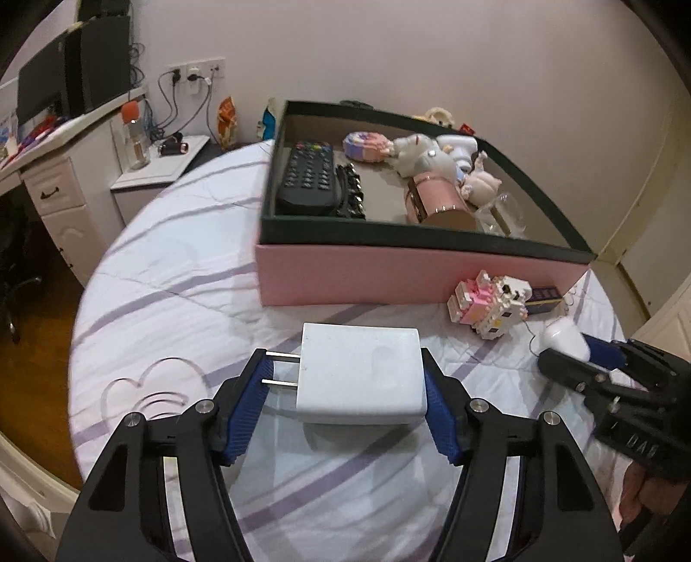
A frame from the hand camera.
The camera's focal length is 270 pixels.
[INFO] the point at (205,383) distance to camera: 4in
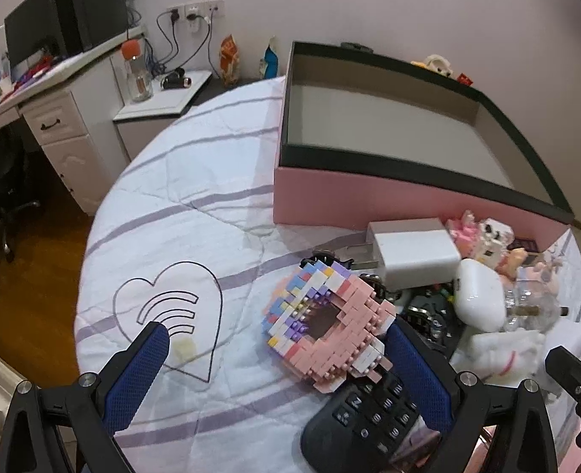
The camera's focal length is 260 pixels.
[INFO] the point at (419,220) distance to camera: 6in
